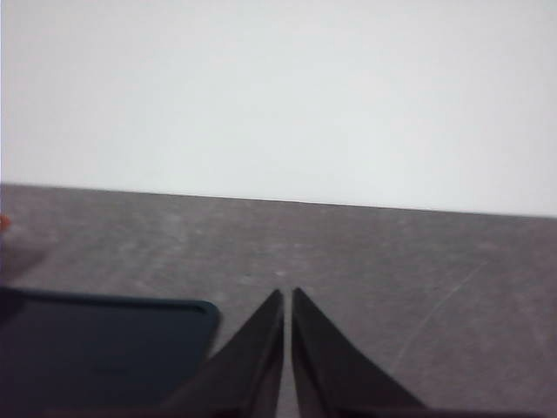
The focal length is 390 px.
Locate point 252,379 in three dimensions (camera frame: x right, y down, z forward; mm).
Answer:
(-6, 33, 75)

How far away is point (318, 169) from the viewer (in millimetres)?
722

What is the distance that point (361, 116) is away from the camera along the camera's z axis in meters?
0.68

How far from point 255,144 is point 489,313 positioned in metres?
0.46

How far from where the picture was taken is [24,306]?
402 mm

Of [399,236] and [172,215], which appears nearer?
[399,236]

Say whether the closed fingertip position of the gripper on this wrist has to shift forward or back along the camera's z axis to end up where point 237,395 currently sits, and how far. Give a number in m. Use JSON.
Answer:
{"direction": "back", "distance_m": 0.054}

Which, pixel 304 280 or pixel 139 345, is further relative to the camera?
pixel 304 280

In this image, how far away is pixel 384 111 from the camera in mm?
678

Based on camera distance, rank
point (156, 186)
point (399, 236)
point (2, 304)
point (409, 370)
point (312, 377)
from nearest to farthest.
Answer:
point (312, 377) < point (409, 370) < point (2, 304) < point (399, 236) < point (156, 186)

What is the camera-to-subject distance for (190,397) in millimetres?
69

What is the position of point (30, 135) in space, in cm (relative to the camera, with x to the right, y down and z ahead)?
(-48.1, -13.6, 74.3)

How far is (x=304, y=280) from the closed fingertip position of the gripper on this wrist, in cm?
35.7

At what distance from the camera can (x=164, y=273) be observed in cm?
47.9

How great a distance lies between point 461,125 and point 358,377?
69.0 centimetres

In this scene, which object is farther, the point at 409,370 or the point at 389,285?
the point at 389,285

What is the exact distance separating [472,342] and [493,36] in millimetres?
496

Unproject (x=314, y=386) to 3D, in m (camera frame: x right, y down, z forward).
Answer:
(0.006, 0.037, 0.081)

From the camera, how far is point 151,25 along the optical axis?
66.1 cm

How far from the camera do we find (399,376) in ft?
1.10

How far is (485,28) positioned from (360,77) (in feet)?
0.67

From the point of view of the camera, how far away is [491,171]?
699 mm

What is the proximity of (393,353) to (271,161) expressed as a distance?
44.1 cm

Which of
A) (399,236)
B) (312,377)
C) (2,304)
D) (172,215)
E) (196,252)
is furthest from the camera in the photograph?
(172,215)

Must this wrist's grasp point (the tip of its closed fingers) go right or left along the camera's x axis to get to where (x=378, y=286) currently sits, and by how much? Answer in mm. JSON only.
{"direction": "right", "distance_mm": 110}

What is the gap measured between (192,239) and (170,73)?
0.31 metres

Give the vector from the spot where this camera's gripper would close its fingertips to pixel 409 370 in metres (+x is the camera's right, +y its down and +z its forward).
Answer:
(0.106, 0.111, 0.218)
